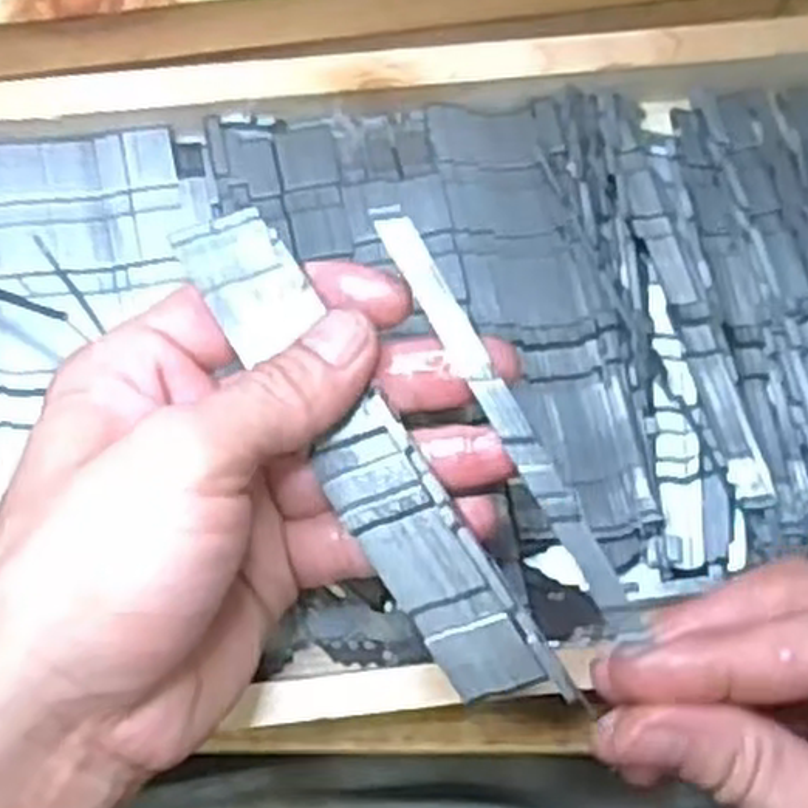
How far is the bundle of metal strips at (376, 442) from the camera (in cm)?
28.7
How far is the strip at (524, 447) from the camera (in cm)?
27.7
